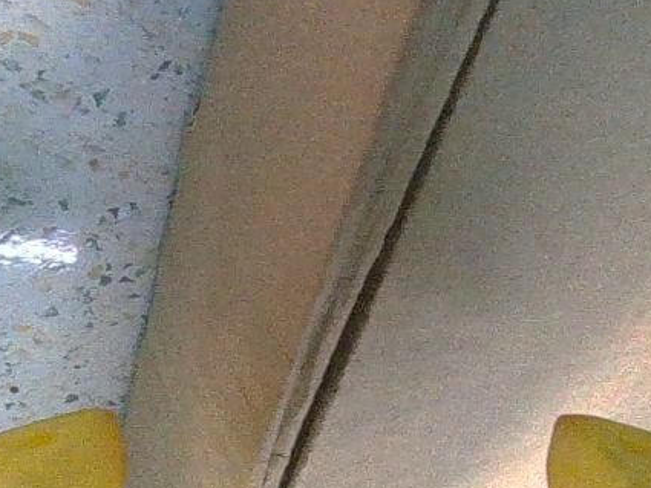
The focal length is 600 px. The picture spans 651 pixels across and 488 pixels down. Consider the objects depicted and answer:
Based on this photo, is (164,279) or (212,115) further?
(164,279)

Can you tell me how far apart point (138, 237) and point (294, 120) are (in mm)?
53

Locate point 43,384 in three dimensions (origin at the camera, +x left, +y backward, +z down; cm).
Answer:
(6.0, -12.7, 3.0)

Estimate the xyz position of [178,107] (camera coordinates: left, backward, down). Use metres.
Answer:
(0.027, -0.107, -0.025)

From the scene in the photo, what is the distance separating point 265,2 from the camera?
3.34 inches

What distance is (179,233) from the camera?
11.2 cm

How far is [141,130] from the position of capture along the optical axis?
0.347 ft

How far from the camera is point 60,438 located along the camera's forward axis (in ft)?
0.262

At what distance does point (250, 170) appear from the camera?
0.089 m

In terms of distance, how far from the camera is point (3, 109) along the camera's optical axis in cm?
9.2

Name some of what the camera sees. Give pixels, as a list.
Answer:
- box (541, 213)

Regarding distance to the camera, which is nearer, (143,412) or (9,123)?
(9,123)

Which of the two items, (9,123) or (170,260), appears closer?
(9,123)

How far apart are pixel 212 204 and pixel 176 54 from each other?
2.7 centimetres

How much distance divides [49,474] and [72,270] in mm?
50

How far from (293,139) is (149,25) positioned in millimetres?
37

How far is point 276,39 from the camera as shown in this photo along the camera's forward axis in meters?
0.083

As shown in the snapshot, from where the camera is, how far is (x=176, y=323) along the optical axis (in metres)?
0.114
